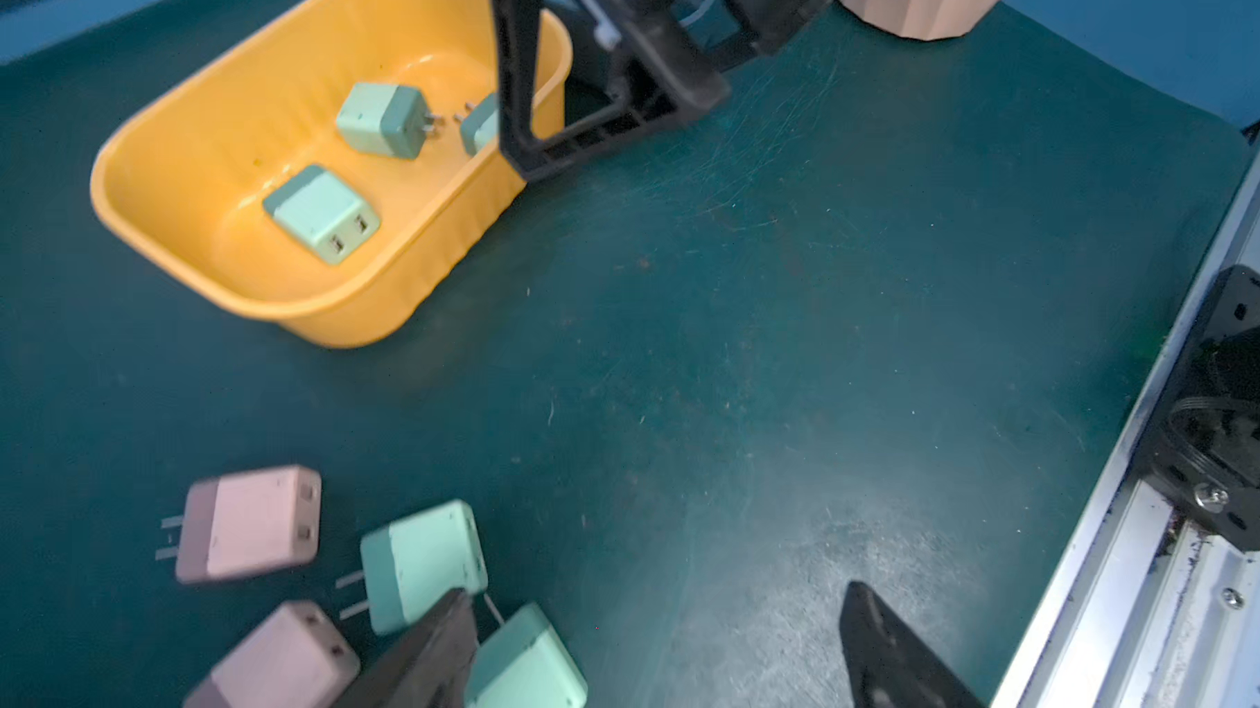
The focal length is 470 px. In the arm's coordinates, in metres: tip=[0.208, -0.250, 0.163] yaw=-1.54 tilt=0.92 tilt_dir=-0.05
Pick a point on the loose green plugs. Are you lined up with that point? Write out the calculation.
Loose green plugs: pixel (421, 564)
Going straight down, the gripper lands at: (629, 565)
Gap right in the picture ≈ -0.091 m
Gap up in the picture ≈ 0.002 m
Picture right, in the arm's axes = (cos(yaw), sin(yaw)) = (cos(-1.54), sin(-1.54)) = (0.031, -1.000)
Picture up, in the arm's axes = (-sin(yaw), cos(yaw)) = (1.000, 0.031)
Move = gap right × picture right + gap up × picture up = -0.091 × (0.031, -1.000) + 0.002 × (1.000, 0.031) = (-0.001, 0.091) m
New position = tip + move = (0.208, -0.250) + (-0.001, 0.091) = (0.207, -0.159) m
Distance to move = √((-0.001)² + 0.091²) = 0.091 m
Lined up (within 0.02 m)? 0.091 ≥ 0.02, so no
